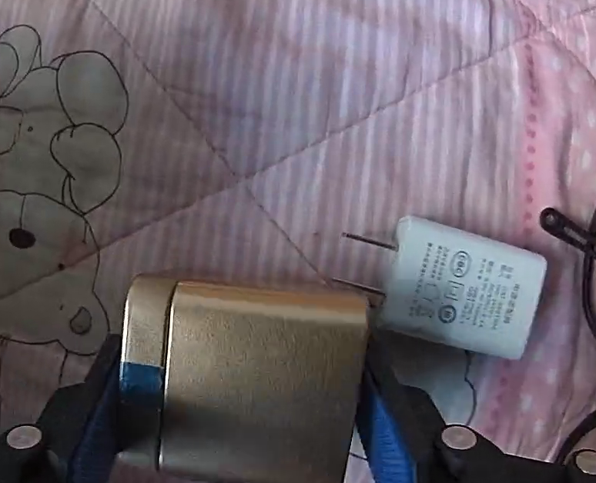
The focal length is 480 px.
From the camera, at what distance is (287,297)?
0.333 feet

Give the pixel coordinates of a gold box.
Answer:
(259, 391)

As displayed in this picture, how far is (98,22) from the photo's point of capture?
5.79 inches

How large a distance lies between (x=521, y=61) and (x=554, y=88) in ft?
0.05

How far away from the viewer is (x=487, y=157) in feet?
0.45

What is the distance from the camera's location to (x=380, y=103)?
5.55 inches

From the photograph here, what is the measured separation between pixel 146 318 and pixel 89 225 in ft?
0.20

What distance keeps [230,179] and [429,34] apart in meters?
0.08

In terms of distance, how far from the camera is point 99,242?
0.471ft

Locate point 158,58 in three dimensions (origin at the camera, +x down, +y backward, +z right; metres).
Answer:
(-0.061, -0.145, -0.046)

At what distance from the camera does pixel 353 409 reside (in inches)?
3.91

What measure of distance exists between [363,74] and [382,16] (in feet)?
0.07

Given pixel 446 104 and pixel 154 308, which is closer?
pixel 154 308

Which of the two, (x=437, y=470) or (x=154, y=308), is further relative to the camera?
(x=154, y=308)

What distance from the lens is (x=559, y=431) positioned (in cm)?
13.3

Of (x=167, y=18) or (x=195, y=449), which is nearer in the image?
(x=195, y=449)

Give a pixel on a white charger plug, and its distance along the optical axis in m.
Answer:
(461, 287), 0.120 m

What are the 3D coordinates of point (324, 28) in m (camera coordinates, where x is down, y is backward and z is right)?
(-0.069, -0.143, 0.010)

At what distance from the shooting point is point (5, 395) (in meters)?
0.14
